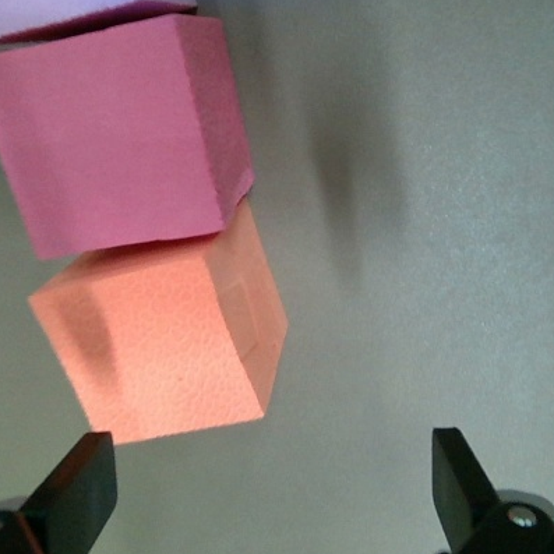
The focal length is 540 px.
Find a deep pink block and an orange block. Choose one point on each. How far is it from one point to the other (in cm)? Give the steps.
Deep pink block: at (105, 133), depth ~ 14.5 cm
Orange block: at (166, 343), depth ~ 16.2 cm
Difference in the image plane ~ 6.1 cm
Depth difference = 16.2 - 14.5 = 1.7 cm
Straight-line distance = sqrt(difference in the image plane**2 + depth difference**2) = sqrt(6.1**2 + 1.7**2) = 6.3 cm
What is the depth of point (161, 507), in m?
0.269
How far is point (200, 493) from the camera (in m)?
0.264
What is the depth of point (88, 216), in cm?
15.4
